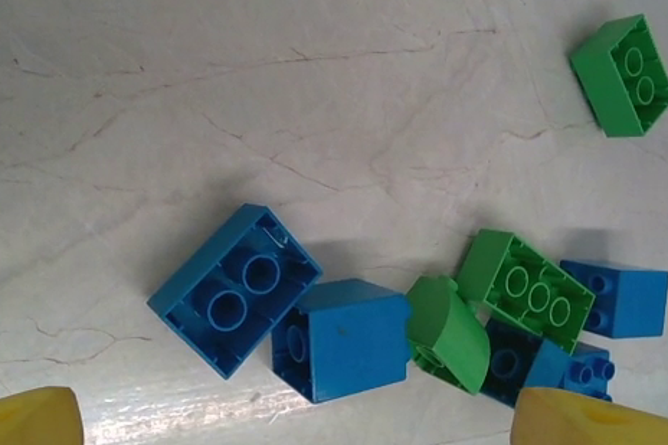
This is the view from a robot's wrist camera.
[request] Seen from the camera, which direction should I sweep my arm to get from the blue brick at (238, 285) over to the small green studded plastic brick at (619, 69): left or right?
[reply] Right
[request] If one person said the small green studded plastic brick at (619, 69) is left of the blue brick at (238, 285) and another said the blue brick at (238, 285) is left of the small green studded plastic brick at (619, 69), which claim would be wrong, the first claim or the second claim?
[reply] The first claim
